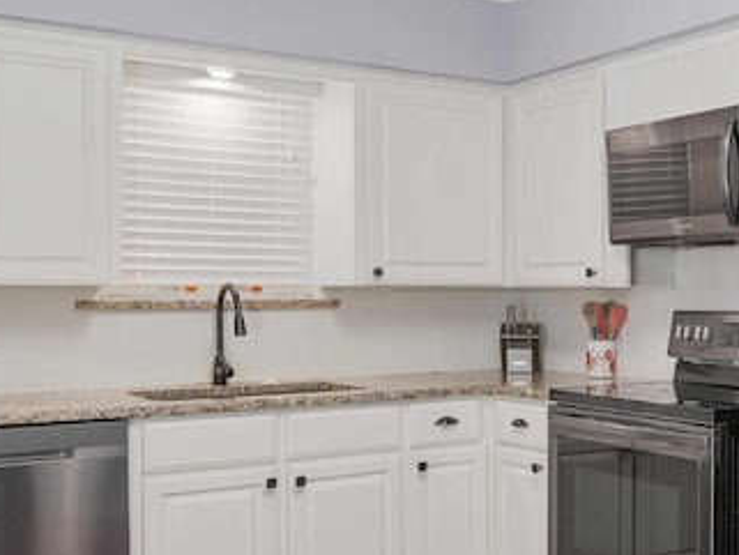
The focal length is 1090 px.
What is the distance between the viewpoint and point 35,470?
3.13m

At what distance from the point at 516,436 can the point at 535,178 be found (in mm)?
1017

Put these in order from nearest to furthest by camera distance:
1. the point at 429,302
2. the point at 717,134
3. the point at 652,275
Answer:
the point at 717,134
the point at 652,275
the point at 429,302

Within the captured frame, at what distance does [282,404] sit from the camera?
3.50 m

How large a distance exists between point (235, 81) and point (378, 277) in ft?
2.90

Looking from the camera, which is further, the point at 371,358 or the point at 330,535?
the point at 371,358

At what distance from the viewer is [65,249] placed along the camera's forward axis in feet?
11.6

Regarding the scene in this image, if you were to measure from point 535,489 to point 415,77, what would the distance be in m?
1.61

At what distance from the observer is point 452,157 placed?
418 cm

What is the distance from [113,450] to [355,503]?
827mm

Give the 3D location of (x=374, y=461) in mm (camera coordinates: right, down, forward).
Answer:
(18, 620, 3664)

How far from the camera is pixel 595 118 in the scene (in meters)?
3.85

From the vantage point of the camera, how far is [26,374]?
3.74 meters

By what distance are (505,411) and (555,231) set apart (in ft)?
2.32

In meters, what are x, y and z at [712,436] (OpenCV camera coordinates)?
(0.91, 0.42, 2.79)

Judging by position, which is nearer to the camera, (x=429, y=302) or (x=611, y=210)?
(x=611, y=210)

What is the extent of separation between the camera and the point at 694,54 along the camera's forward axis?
135 inches

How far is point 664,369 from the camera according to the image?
12.7 feet

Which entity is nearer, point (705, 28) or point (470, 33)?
point (705, 28)

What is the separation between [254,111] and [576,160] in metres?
1.22

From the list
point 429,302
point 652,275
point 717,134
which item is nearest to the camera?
point 717,134

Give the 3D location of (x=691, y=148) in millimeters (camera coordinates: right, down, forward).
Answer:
(998, -401, 3303)

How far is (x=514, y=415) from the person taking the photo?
3.73m
